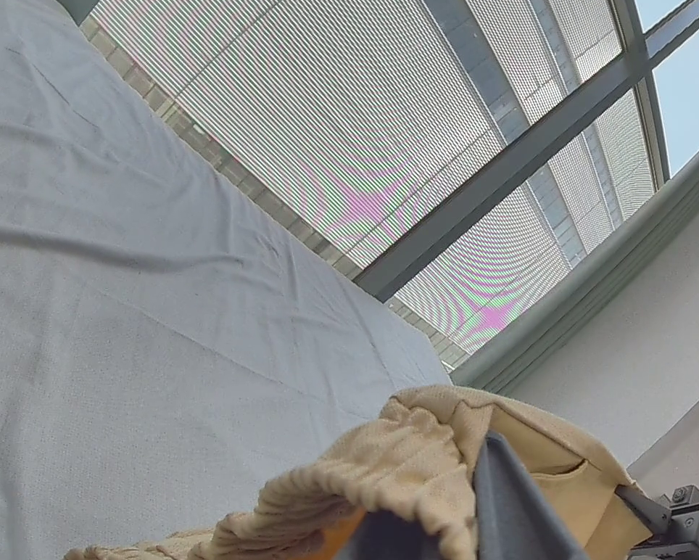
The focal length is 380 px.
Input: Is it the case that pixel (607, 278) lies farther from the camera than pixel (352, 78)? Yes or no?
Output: yes
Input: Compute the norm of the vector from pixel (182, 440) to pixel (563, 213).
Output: The distance separating pixel (182, 440) and pixel (563, 213) is roughly 1730 mm.
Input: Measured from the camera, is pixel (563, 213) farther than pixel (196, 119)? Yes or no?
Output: yes
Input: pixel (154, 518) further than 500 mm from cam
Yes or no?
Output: no
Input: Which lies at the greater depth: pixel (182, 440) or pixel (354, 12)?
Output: Between pixel (354, 12) and pixel (182, 440), the one that lies farther from the camera is pixel (354, 12).
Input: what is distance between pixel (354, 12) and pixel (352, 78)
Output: The distance of pixel (354, 12) from pixel (352, 78) is about 212 mm.
